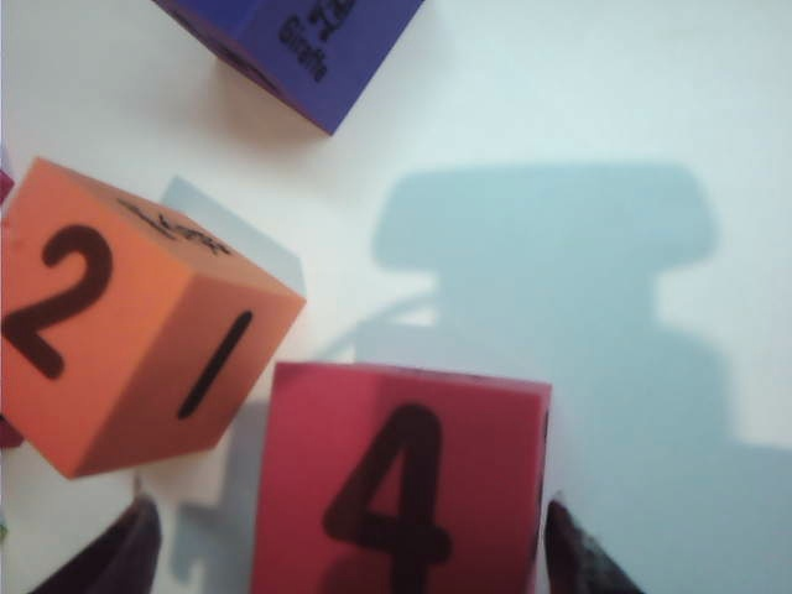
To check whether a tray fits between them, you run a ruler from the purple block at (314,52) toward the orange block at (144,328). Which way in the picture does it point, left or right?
left
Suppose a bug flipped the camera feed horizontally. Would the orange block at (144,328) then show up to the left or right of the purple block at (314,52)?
right
